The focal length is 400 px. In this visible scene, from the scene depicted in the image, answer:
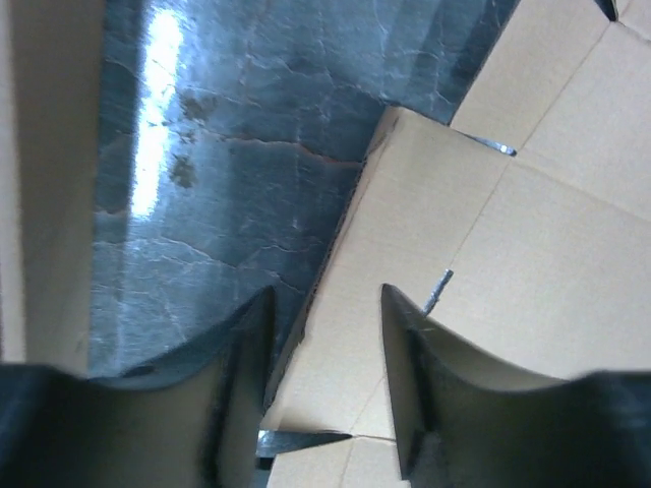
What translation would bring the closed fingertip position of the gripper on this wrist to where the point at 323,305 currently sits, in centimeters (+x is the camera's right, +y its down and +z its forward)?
(-0.2, 1.0, 4.2)

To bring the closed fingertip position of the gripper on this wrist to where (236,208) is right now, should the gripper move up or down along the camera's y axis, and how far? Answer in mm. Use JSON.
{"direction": "up", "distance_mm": 33}

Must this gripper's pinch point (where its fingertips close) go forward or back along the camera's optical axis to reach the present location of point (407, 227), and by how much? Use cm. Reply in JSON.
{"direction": "forward", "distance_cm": 3.2}

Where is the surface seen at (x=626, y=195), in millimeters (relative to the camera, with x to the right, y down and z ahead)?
(148, -25, 197)

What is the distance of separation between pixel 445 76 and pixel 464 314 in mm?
121

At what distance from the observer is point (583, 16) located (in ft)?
0.503

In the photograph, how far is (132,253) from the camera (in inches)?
6.38

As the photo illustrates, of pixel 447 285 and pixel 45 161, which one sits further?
pixel 447 285

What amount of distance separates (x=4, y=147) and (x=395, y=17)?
125 mm

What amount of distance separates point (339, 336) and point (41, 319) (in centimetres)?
12.6

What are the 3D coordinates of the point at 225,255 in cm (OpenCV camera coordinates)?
(-4.5, 0.4, 17.1)

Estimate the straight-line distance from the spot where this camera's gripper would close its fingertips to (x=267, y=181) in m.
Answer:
0.051

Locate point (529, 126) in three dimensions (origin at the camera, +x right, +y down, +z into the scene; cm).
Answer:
(8.5, -5.1, 17.0)

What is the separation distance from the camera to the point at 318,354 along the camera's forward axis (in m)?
0.204

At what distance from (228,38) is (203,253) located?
8.3cm

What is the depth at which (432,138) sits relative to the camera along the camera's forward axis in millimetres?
164

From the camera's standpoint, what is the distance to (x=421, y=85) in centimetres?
15.4

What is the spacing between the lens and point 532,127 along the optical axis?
171 mm

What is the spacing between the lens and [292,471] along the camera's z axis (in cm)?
21.9

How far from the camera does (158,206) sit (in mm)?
156

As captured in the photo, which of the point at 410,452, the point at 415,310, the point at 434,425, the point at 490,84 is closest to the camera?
the point at 434,425

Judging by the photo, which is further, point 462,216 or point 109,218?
point 462,216

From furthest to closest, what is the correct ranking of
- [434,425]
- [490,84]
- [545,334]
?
1. [545,334]
2. [490,84]
3. [434,425]

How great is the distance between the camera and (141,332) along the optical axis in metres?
0.179

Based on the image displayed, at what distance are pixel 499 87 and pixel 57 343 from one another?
182 mm

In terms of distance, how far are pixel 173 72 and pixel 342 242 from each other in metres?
0.093

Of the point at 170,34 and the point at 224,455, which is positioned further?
the point at 170,34
